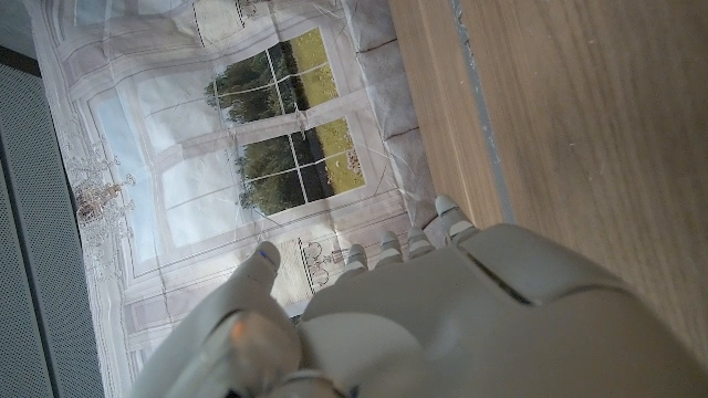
Query: Is point (489,84) more than 15 centimetres from where the picture was taken? Reply YES or NO.
Result: YES.
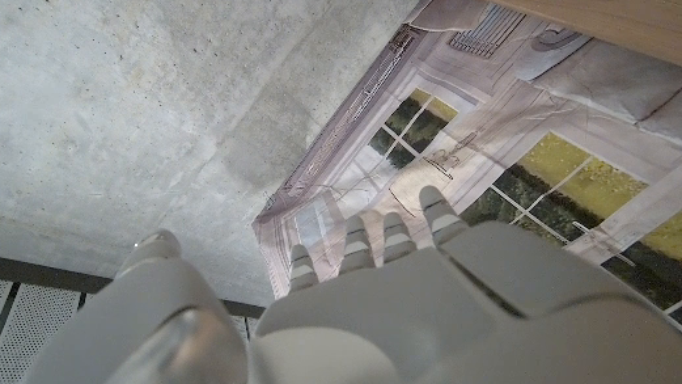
Query: Is point (467,84) more than 120 centimetres from where the picture was taken? Reply YES or NO.
Result: NO.
